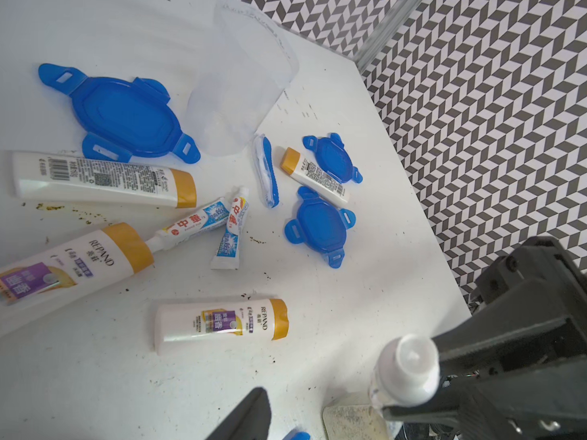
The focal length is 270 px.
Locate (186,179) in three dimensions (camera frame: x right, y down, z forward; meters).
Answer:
(-0.107, -0.038, 0.322)

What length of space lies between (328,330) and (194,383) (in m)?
0.17

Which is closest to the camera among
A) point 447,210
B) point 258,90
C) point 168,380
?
point 168,380

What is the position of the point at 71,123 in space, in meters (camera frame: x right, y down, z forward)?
(-0.200, -0.083, 0.315)

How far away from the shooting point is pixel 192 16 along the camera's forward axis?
0.48 m

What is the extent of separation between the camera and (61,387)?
0.23 metres

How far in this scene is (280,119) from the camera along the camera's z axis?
1.620 ft

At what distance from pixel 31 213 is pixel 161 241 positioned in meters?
0.09

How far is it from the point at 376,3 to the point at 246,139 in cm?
55.1

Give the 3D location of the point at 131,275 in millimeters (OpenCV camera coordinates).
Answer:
(-140, 49, 278)

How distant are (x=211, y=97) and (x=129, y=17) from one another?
0.573 feet

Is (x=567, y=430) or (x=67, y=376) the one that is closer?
(x=567, y=430)

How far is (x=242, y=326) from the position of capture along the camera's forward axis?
280mm

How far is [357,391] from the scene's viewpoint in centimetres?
33.8

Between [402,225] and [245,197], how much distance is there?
36.2 centimetres

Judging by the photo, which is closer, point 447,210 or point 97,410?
point 97,410

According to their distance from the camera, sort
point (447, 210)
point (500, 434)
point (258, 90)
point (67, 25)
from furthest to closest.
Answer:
1. point (447, 210)
2. point (67, 25)
3. point (258, 90)
4. point (500, 434)

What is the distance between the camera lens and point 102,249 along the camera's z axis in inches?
10.09

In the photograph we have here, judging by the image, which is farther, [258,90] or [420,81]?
[420,81]

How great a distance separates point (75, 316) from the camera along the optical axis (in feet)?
0.81

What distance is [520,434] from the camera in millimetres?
57

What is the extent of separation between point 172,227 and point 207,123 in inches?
4.83

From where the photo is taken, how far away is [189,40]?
1.475ft
